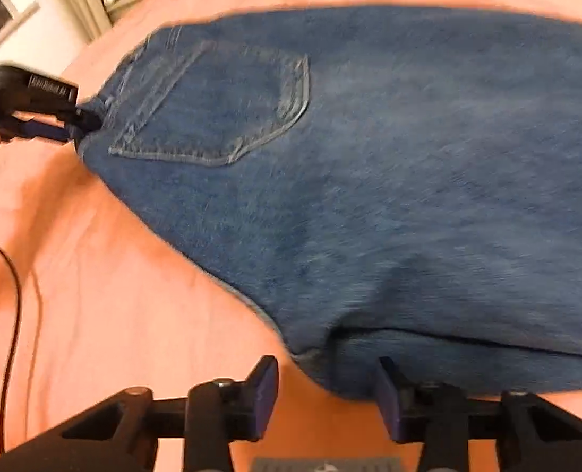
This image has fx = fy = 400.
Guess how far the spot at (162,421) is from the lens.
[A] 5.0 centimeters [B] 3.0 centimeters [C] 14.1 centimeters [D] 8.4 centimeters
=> [D]
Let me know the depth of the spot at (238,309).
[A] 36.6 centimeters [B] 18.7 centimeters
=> [B]
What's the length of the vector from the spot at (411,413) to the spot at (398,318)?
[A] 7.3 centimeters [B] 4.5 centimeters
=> [A]
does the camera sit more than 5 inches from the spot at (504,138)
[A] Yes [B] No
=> [A]
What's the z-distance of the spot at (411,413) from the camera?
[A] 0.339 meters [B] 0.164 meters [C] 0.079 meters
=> [C]
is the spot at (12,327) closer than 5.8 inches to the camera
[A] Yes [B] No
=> [B]
